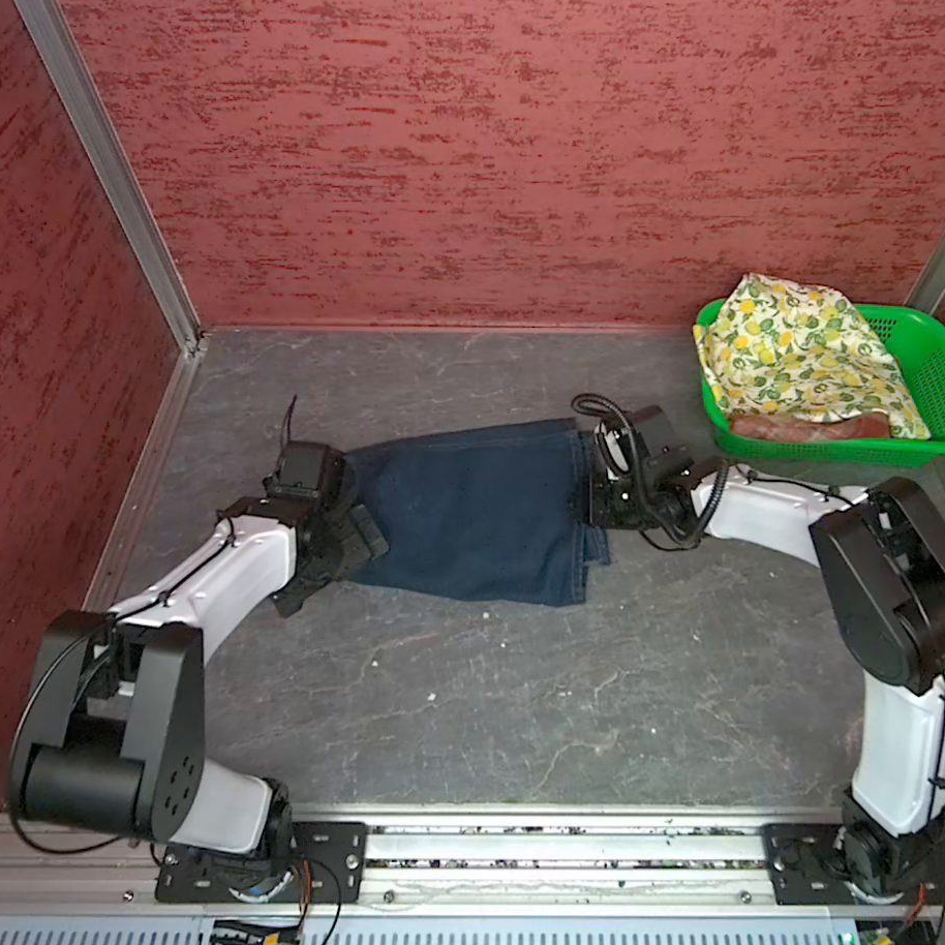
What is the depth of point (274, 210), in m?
1.093
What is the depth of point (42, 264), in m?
0.896
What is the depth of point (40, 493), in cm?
89.0
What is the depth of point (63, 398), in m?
0.935
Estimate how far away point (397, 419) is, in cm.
112.7
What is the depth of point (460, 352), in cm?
121.6
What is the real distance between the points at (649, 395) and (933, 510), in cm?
61.9
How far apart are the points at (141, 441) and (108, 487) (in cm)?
11.8
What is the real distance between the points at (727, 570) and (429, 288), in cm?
62.3
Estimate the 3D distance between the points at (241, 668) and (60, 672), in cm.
45.9
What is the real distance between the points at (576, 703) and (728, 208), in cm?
70.9
